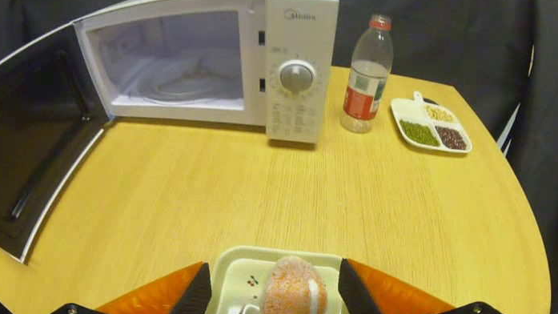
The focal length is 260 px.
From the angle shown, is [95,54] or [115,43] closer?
[95,54]

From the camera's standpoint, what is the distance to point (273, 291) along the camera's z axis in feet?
0.61

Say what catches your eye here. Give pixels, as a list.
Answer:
- microwave (215, 58)

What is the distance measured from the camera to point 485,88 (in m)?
0.62

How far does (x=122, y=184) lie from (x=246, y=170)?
0.18 meters

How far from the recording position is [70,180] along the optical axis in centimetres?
31.4

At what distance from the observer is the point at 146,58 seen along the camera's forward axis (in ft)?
1.55

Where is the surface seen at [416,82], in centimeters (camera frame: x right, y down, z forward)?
(36.9, -22.8, 58.7)

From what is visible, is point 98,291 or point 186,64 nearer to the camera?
point 98,291

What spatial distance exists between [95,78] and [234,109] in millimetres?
257

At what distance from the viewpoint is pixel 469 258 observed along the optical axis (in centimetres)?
23.5

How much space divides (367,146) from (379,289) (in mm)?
316

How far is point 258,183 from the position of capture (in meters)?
0.33

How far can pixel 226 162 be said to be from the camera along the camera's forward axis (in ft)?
1.17

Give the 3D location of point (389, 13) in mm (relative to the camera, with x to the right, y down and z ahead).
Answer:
(314, -460, 565)

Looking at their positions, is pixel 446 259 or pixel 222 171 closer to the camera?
pixel 446 259

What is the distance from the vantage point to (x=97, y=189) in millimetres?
307

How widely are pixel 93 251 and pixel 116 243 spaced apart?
3.8cm
